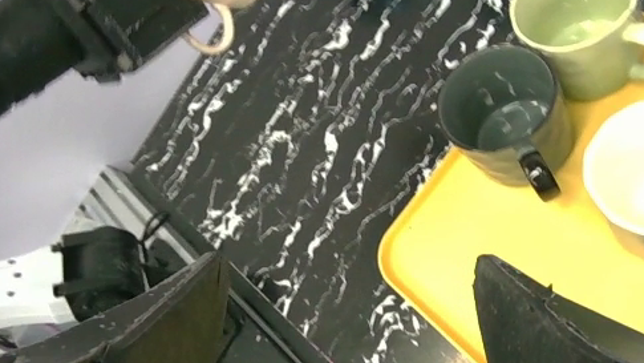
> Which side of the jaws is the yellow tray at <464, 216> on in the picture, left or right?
Right
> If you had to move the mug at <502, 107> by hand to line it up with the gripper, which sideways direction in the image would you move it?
Left
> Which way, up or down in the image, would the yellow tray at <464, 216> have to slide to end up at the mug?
Up
